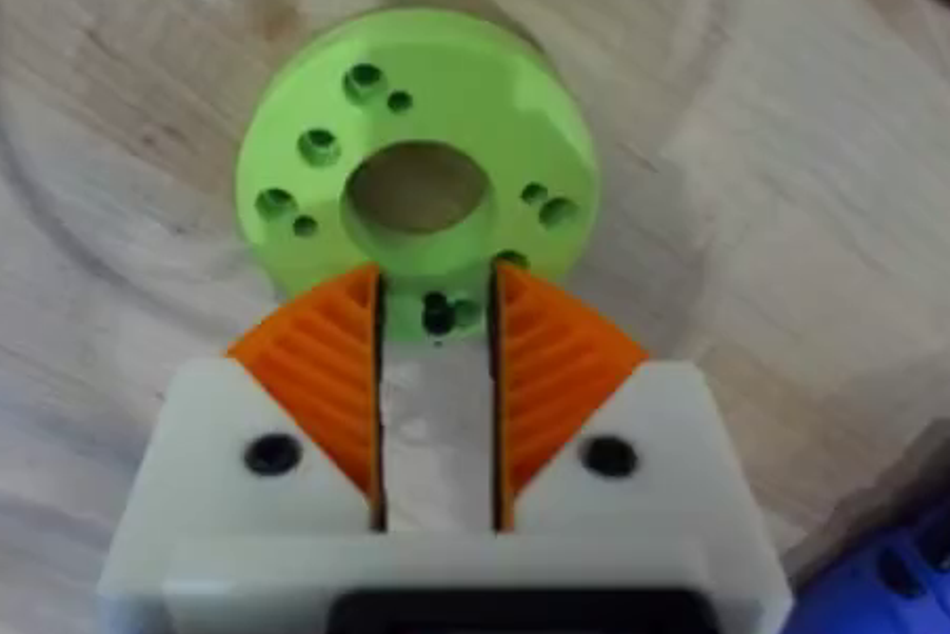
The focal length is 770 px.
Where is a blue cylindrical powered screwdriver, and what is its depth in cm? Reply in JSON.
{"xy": [948, 571], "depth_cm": 25.7}
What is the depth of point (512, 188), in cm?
19.1
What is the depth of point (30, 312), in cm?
22.6
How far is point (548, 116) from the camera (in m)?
0.176
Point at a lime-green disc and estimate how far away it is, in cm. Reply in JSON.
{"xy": [420, 83], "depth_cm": 17.0}
